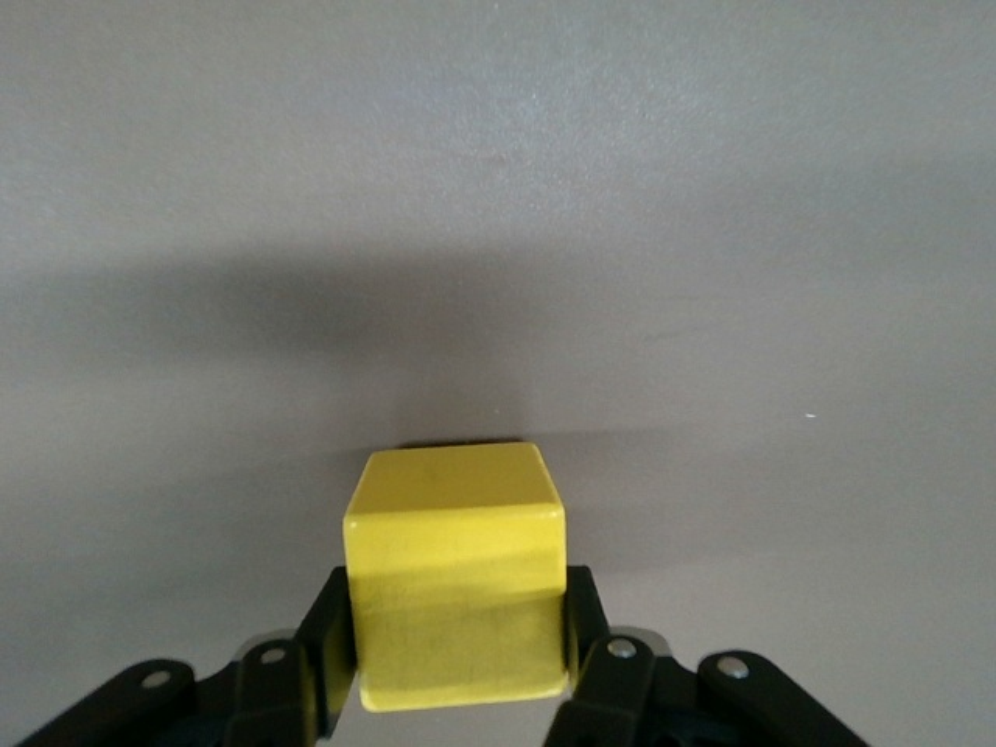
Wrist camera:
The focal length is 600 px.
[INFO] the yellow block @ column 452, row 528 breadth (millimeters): 49
